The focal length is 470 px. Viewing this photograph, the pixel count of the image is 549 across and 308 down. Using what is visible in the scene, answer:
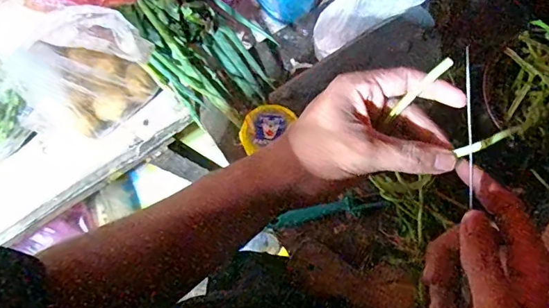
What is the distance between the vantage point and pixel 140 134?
71.4cm

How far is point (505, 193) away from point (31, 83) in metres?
0.597

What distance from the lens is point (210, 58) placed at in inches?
26.60

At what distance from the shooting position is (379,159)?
30.1 centimetres

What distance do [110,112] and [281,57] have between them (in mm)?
250

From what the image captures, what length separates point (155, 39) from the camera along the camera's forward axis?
2.070ft

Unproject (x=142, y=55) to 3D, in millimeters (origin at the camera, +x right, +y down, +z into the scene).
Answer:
(-138, -108, 520)

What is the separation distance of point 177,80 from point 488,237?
0.454m

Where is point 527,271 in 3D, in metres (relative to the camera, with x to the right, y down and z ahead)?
(0.304, 0.142, 0.536)

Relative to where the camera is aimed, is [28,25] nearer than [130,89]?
Yes

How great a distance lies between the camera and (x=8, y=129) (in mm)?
657

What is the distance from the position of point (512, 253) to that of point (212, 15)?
0.498 meters

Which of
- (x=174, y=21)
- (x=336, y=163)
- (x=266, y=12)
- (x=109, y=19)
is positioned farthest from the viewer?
(x=266, y=12)

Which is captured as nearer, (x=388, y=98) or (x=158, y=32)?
(x=388, y=98)

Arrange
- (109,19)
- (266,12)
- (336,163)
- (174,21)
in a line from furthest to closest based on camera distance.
(266,12)
(174,21)
(109,19)
(336,163)

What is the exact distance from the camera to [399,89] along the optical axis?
12.79 inches

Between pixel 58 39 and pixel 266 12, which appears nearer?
pixel 58 39

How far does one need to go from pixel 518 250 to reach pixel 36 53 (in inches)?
24.25

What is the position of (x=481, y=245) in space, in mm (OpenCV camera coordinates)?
(253, 111, 549)

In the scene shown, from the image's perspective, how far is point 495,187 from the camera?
1.776 feet

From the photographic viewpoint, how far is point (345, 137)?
0.994 ft

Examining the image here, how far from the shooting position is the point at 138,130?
2.327 feet

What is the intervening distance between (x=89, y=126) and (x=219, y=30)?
0.220 metres
